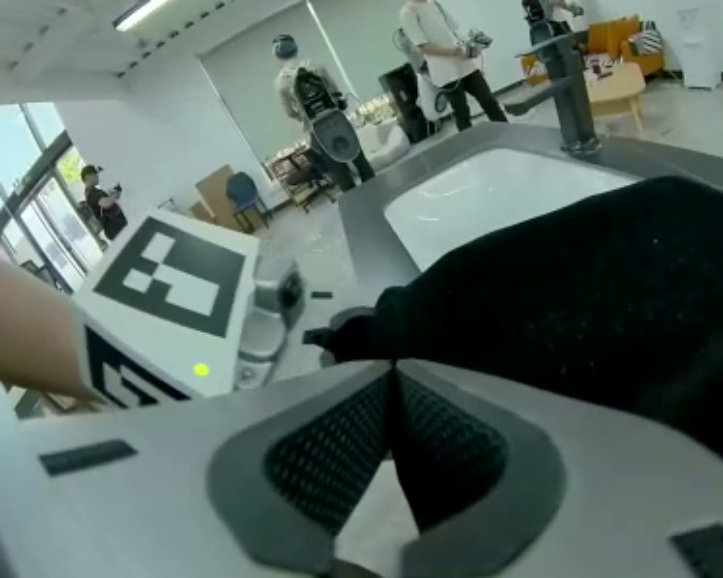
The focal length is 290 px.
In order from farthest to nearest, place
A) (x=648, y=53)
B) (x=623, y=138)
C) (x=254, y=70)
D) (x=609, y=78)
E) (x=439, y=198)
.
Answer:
1. (x=254, y=70)
2. (x=648, y=53)
3. (x=609, y=78)
4. (x=439, y=198)
5. (x=623, y=138)

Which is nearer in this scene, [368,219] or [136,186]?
[368,219]

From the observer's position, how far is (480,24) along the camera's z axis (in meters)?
2.91

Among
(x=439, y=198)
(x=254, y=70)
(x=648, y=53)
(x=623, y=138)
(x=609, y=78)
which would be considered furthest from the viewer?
(x=254, y=70)

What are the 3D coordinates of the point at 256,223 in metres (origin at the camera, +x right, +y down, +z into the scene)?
(-1.616, -0.948, 4.266)

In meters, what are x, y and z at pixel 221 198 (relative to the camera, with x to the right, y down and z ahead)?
(-2.105, -1.259, 4.000)

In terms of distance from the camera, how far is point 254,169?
405.8 cm

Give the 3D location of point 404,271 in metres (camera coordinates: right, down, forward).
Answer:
(0.056, -0.022, 0.374)

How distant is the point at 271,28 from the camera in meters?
3.00

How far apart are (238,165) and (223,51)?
1.70m

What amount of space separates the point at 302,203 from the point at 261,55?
89.49 inches

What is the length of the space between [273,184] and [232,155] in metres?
0.75

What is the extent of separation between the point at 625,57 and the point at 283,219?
451.7 cm

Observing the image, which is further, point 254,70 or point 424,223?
point 254,70

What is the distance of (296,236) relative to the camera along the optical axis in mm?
3319

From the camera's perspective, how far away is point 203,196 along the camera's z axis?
3903 millimetres

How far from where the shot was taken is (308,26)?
3.06 m

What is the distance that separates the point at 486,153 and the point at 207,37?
454.4cm

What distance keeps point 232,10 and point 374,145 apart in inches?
111.24

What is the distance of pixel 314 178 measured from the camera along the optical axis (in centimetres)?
385.7

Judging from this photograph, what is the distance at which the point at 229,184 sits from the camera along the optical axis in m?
3.92

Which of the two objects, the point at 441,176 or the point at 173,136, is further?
the point at 173,136

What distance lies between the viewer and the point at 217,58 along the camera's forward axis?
3.12 meters
